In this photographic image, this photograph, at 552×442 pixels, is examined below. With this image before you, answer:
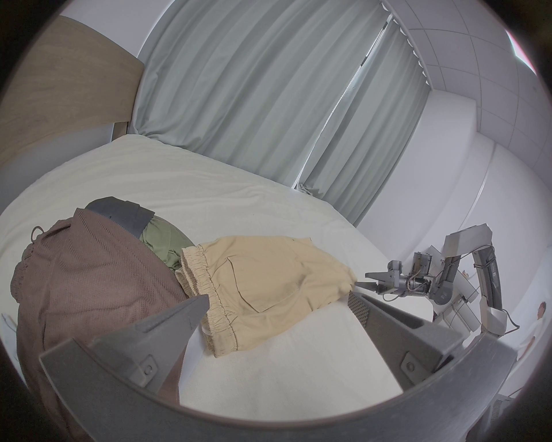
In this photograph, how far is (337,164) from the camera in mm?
1422

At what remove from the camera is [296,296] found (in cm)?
26.7

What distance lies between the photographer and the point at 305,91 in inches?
36.47

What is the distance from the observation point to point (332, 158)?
1349 millimetres

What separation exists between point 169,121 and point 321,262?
1200 millimetres

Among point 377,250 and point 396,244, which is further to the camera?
point 396,244

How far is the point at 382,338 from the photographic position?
52mm

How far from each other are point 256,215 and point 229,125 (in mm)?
802

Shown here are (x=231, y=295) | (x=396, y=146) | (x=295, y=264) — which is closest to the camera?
(x=231, y=295)

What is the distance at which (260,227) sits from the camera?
50.2 centimetres

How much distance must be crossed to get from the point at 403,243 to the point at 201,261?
2347 millimetres

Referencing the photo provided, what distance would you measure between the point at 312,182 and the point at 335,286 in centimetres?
127.2

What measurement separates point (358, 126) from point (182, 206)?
162.6cm

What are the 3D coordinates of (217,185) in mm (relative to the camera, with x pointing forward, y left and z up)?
(630, 260, 161)

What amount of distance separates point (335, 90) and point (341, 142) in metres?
0.486

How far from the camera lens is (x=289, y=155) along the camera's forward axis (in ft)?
4.068

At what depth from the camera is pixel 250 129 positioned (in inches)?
39.41

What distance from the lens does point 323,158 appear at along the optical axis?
1.370 m

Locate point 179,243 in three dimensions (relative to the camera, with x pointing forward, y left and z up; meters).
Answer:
(0.244, 0.178, -0.040)

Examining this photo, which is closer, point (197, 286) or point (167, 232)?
point (197, 286)

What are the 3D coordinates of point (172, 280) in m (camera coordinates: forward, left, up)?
(0.184, 0.153, -0.088)

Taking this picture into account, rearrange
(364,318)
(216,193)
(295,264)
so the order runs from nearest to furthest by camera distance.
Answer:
(364,318), (295,264), (216,193)

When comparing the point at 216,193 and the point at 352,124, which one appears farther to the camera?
the point at 352,124
